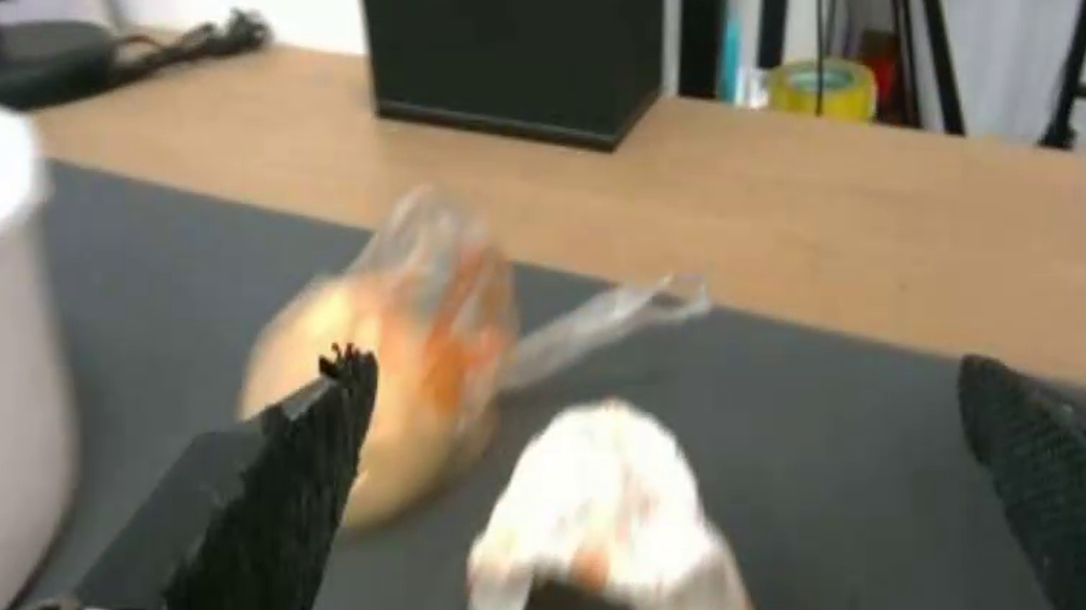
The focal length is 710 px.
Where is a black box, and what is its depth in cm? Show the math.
Pixel: (515, 32)
Opposite edges: (365, 26), (662, 43)
Apparent span = sqrt((662 - 365)^2 + (43 - 26)^2) = 297 px
Physical span: about 22.1 cm
Distance from the camera = focal length * physical span / apparent span = 710 * 22.1 / 297 = 52.8 cm
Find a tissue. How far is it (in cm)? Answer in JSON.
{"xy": [612, 538], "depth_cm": 19.8}
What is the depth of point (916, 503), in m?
0.252
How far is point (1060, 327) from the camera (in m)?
0.332
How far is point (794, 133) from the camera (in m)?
0.504
